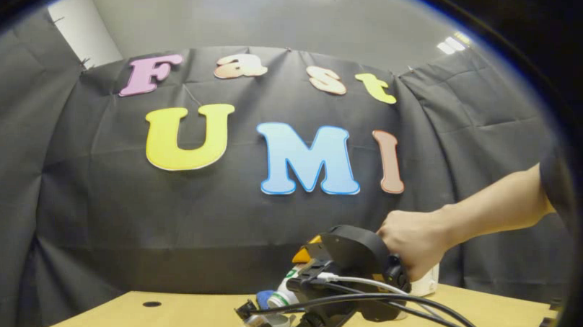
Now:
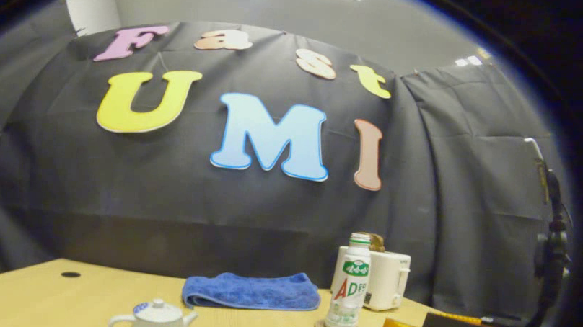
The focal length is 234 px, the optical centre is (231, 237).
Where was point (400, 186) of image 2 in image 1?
[420, 185]
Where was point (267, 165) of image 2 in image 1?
[309, 187]
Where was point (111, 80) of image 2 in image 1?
[148, 117]
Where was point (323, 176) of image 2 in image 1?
[356, 190]
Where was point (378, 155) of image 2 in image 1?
[397, 160]
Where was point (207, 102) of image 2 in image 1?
[245, 134]
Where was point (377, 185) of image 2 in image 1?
[400, 188]
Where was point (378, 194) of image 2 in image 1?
[403, 195]
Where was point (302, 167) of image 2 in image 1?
[338, 184]
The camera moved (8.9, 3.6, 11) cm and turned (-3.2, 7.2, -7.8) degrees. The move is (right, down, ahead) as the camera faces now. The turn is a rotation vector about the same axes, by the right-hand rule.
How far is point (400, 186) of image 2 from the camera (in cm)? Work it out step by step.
Match in image 1: (420, 185)
Lens distortion: too large to triangulate
Estimated depth ≈ 71.7 cm
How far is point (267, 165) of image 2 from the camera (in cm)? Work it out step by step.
Match in image 1: (309, 187)
Lens distortion: too large to triangulate
Estimated depth ≈ 65.2 cm
